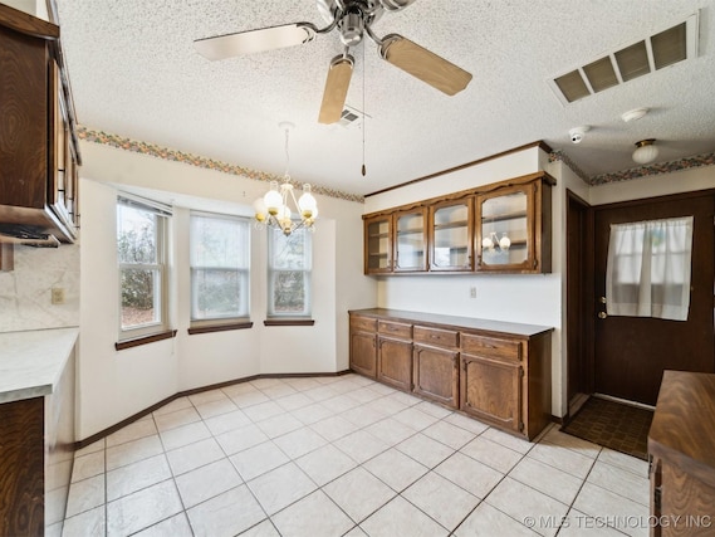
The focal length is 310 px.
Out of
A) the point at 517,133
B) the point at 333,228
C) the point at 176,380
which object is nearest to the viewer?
the point at 517,133

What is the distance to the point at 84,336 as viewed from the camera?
2406 mm

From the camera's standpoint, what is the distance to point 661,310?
124 inches

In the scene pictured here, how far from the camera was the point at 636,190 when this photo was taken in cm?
332

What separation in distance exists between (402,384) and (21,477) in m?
2.99

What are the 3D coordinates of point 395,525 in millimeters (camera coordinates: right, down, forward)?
(200, 1382, 1686)

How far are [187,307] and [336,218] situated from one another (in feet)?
6.71

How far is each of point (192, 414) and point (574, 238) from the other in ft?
14.0

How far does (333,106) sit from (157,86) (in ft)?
3.99

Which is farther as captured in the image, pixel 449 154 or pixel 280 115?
pixel 449 154

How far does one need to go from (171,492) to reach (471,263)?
117 inches

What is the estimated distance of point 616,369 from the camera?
343 cm

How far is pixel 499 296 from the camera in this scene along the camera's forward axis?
10.7 feet

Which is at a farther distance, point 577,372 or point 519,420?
point 577,372

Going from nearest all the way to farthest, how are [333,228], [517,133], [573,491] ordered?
[573,491], [517,133], [333,228]

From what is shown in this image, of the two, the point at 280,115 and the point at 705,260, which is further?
the point at 705,260

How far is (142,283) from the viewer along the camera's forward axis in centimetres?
303

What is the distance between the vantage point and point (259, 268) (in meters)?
3.88

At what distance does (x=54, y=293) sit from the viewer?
2261 millimetres

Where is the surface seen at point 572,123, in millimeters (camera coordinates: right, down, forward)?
(1608, -1085, 2377)

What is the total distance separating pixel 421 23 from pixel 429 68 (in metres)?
0.33

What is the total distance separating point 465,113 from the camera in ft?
7.31

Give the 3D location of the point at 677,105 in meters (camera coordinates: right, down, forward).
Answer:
(2.10, -1.07, 2.10)
